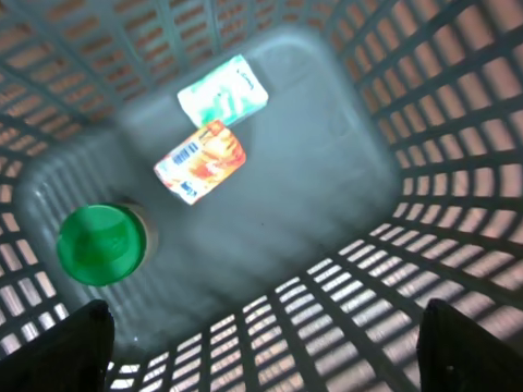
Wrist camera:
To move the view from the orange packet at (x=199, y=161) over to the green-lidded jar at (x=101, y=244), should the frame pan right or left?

left

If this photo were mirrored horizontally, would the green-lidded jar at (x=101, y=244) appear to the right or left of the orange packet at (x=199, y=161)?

right

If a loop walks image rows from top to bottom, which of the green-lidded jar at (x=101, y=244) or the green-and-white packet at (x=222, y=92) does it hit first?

the green-and-white packet

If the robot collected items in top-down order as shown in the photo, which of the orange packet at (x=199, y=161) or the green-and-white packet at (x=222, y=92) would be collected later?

the orange packet

